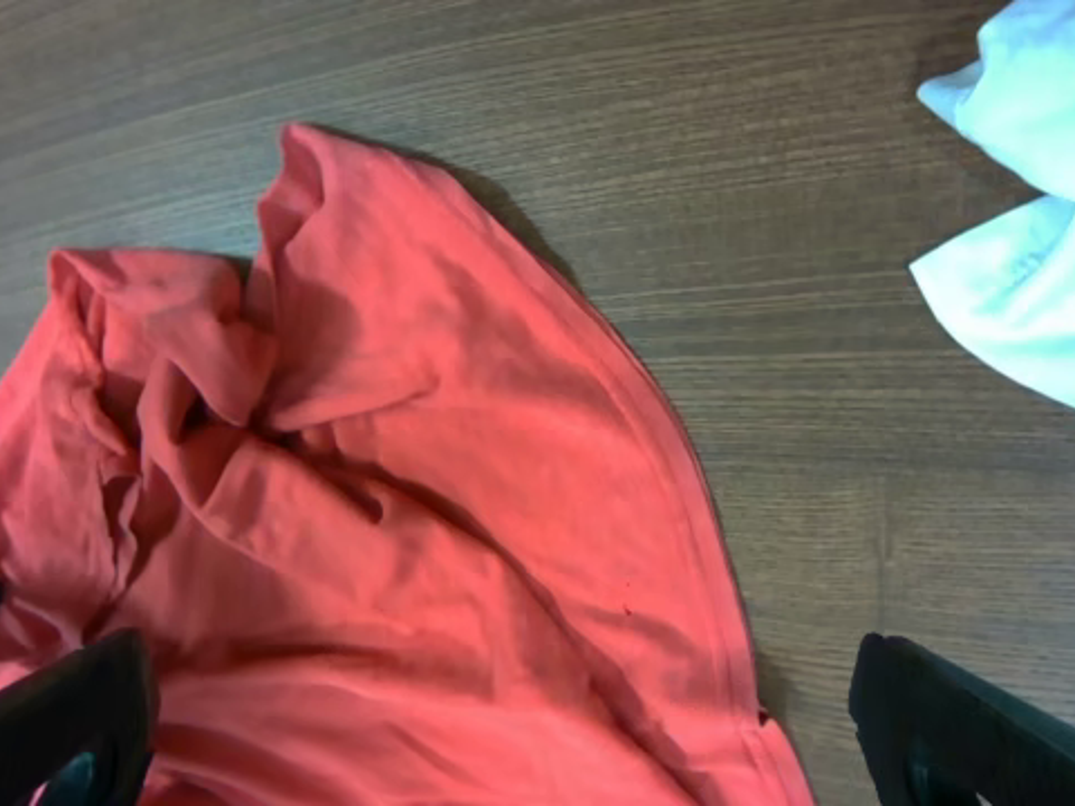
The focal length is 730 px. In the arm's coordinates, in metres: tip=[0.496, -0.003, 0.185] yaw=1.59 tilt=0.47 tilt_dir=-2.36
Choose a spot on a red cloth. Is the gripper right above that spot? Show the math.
Red cloth: at (330, 469)
Going straight down, the gripper lands at: (691, 448)
Gap right in the image ≈ -0.163 m
Gap up in the image ≈ -0.020 m
Image right, in the arm's axes = (cos(yaw), sin(yaw)) = (cos(1.59), sin(1.59)) = (-0.019, 1.000)
Image up, in the arm's axes = (-sin(yaw), cos(yaw)) = (-1.000, -0.019)
Move = gap right × image right + gap up × image up = -0.163 × (-0.019, 1.000) + (-0.020) × (-1.000, -0.019) = (0.023, -0.163) m
Goal = tip + move = (0.496, -0.003) + (0.023, -0.163) = (0.519, -0.166) m
Distance to move = √(0.023² + (-0.163)²) = 0.165 m
Lined up (within 0.02 m)? 0.165 ≥ 0.02, so no
